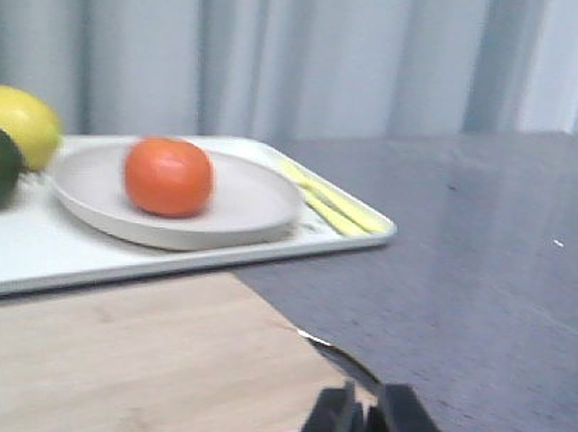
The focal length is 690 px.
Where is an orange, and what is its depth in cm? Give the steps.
Position in the image: (170, 175)
Opposite edges: (125, 177), (214, 177)
Span in the image = 214 - 125 = 89 px
Actual span: about 6.7 cm
Distance from the camera = focal length * actual span / span in the image = 690 * 6.7 / 89 = 51.9 cm
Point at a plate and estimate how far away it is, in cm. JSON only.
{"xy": [255, 206], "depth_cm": 63.0}
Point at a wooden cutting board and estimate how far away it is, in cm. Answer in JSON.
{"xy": [88, 425], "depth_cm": 30.9}
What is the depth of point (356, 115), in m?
0.954
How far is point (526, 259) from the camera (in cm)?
64.8
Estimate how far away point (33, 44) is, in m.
0.647
